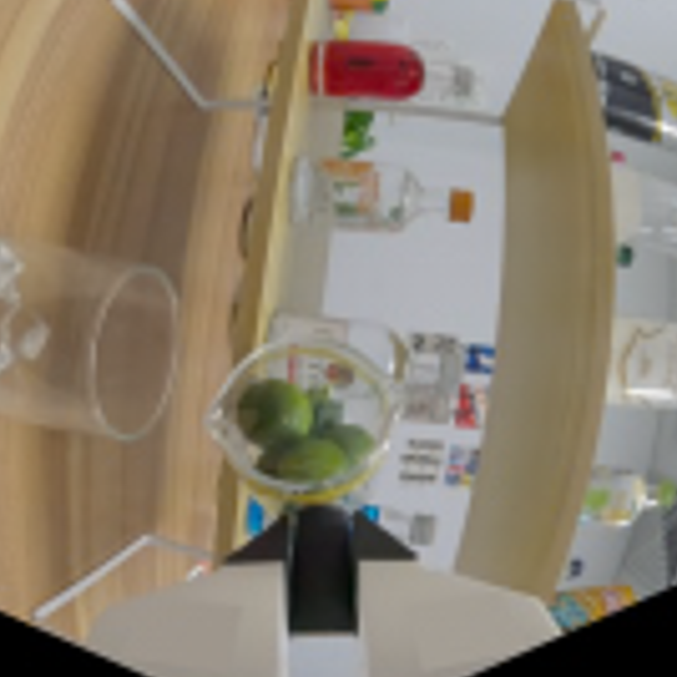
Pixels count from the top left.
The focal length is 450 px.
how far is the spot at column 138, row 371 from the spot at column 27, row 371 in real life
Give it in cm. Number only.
5.9
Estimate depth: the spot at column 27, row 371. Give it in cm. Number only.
11.2
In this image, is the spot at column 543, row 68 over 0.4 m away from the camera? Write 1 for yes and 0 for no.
0
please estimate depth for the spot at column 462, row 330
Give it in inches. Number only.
78.6
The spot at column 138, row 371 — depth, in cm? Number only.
16.9
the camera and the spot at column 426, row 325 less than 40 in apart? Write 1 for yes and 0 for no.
0
